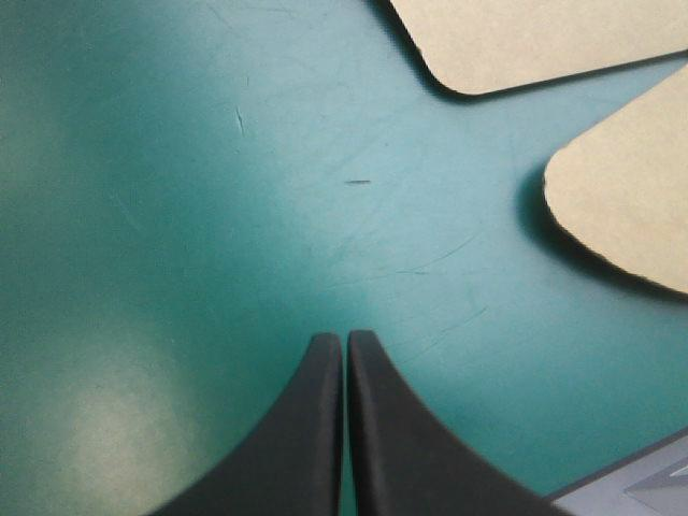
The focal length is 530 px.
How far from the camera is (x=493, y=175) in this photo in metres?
0.200

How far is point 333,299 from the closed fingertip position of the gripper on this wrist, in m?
0.073

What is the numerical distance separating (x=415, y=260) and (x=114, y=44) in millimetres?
141

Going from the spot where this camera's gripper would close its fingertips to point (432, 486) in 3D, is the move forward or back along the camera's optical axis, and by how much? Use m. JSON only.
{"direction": "back", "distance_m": 0.057}

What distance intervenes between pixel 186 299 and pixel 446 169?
0.352ft

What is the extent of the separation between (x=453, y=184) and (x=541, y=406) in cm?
8.5

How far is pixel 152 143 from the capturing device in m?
0.200

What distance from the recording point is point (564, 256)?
19.6 centimetres

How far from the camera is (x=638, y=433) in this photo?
0.188 meters

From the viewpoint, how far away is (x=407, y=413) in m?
0.083

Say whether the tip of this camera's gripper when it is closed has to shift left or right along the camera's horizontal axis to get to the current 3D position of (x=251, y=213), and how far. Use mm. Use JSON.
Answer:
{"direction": "left", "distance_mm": 34}

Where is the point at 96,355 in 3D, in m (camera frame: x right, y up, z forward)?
(-0.086, -0.044, 0.190)

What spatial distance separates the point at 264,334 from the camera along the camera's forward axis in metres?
0.191

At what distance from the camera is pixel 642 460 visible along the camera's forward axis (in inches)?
7.33

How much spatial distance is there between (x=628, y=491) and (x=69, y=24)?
266mm

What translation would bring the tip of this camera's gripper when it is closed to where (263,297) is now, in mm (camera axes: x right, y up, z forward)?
(-29, 8, 73)

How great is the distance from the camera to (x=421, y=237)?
196 mm

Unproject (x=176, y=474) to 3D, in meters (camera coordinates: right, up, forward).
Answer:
(-0.056, -0.084, 0.185)

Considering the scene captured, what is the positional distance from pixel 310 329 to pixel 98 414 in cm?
7.9

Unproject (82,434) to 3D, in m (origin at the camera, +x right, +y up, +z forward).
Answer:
(-0.089, -0.071, 0.186)

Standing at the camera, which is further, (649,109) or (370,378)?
(649,109)

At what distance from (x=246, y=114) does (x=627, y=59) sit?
0.147 meters

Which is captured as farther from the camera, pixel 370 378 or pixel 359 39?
pixel 359 39

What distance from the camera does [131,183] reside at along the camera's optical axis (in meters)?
0.198
